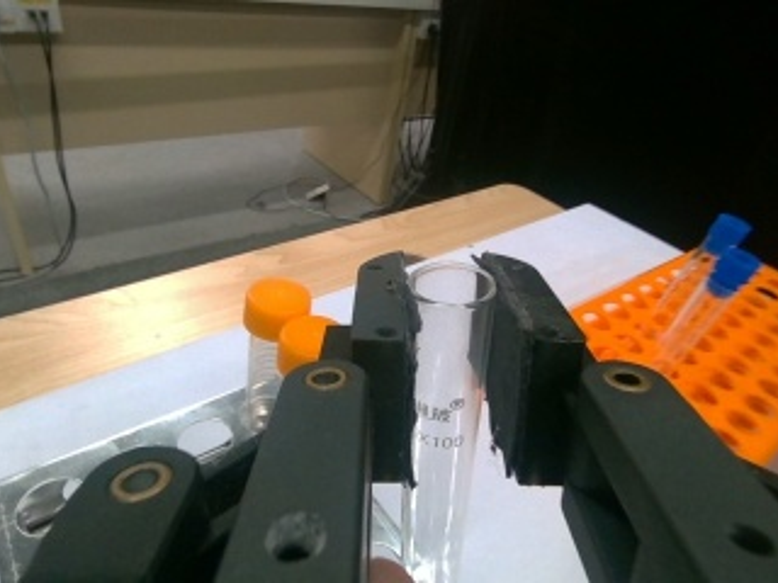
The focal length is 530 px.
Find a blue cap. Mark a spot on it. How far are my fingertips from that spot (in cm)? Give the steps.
Where the fingertips would meet: pixel (435, 300), depth ≈ 11.2 cm
Blue cap: pixel (737, 265), depth ≈ 23.4 cm
Forward = object depth − fingertip depth = 23.4 − 11.2 = 12.2 cm
Right of the fingertips ≈ 14.6 cm
Down from the fingertips ≈ -1.3 cm
Distance = √(forward² + right² + down²) = √(12.2² + 14.6² + (-1.3)²) = 19.1 cm
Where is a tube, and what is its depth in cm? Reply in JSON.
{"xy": [450, 375], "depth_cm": 9.3}
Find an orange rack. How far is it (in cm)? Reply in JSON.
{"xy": [759, 370], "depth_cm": 30.2}
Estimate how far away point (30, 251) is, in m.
1.401
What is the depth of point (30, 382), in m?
0.304
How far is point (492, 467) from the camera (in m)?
0.281
